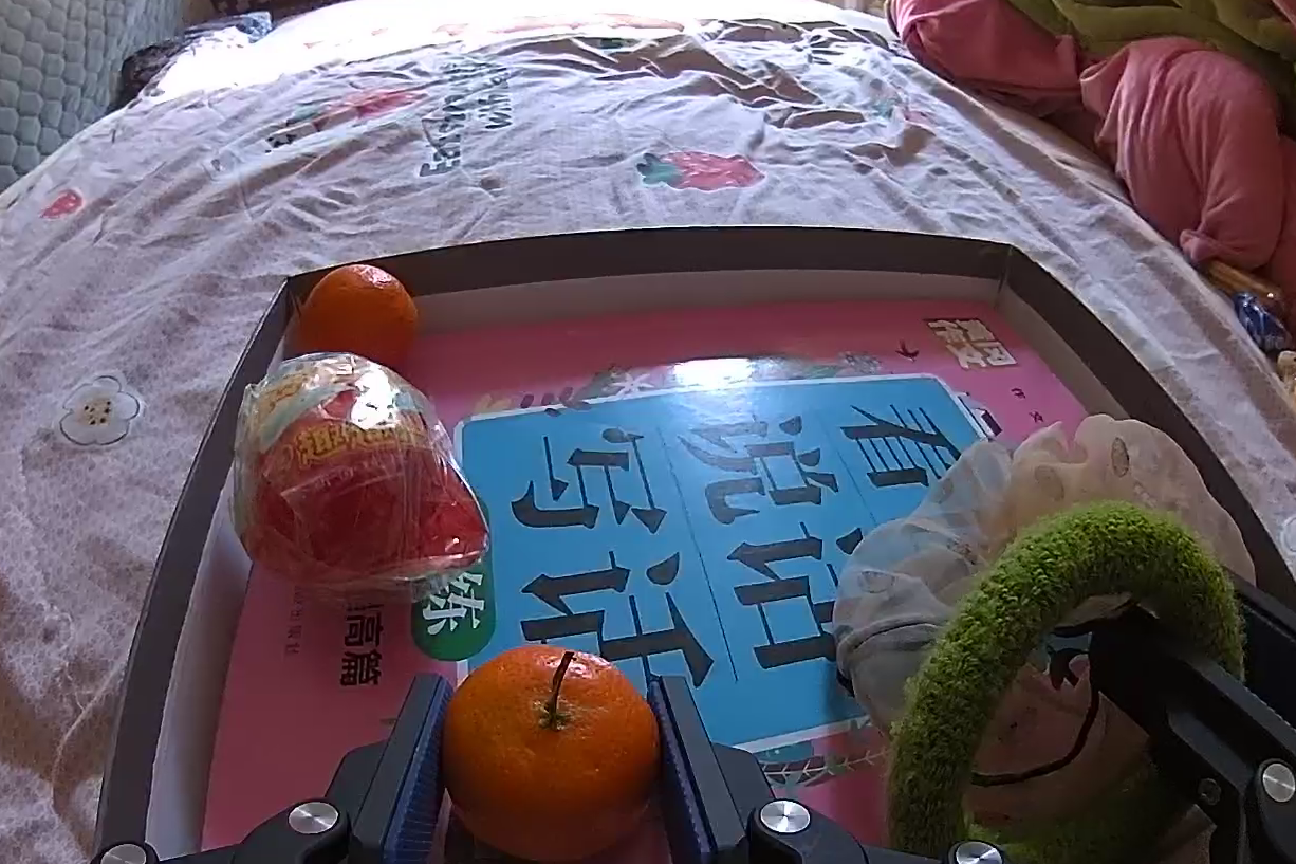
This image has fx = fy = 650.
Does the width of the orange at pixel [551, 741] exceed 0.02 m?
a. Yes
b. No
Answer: a
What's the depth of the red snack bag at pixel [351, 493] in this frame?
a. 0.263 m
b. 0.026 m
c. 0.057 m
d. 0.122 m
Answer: d
